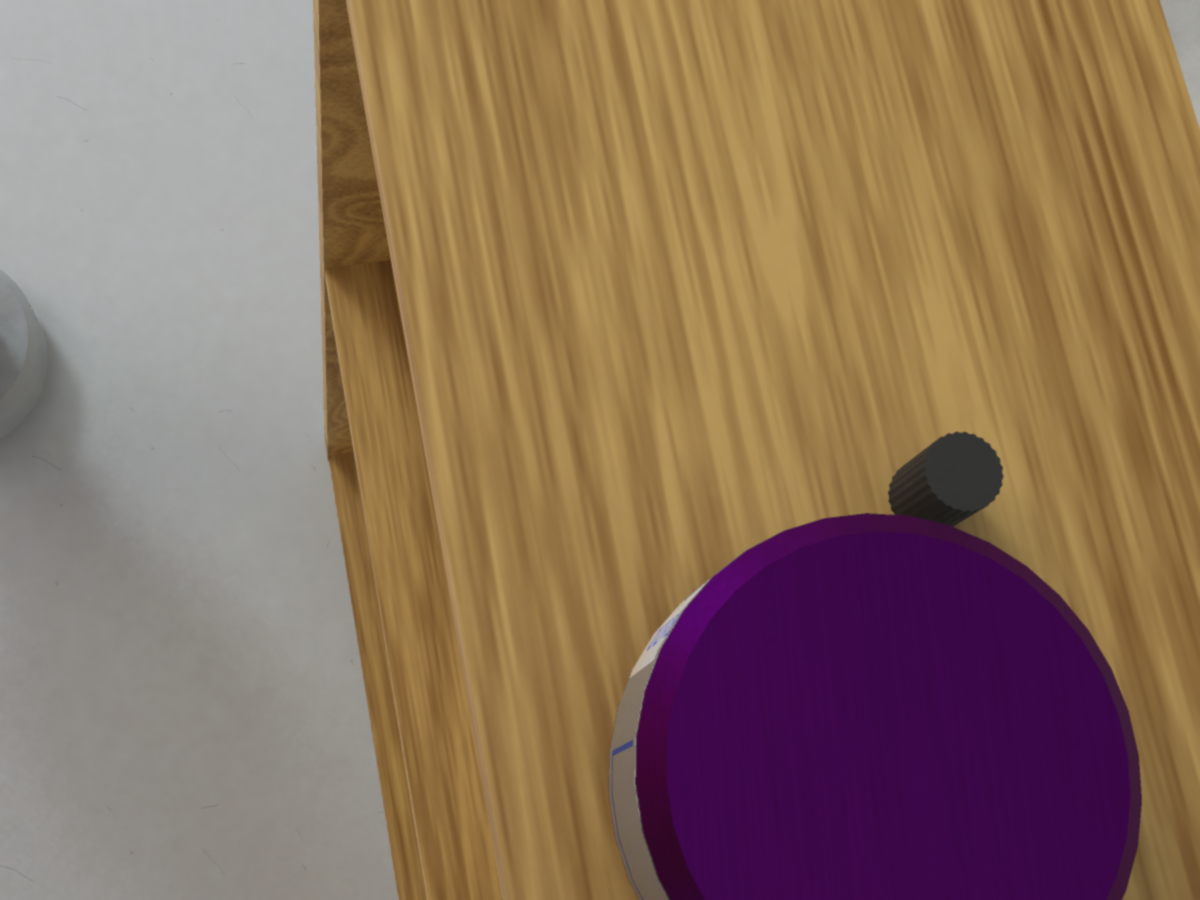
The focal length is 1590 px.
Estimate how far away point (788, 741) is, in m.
0.252
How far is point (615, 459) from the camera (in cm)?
29.6
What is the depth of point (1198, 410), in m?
0.318
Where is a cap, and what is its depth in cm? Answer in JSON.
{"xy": [947, 480], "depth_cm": 28.4}
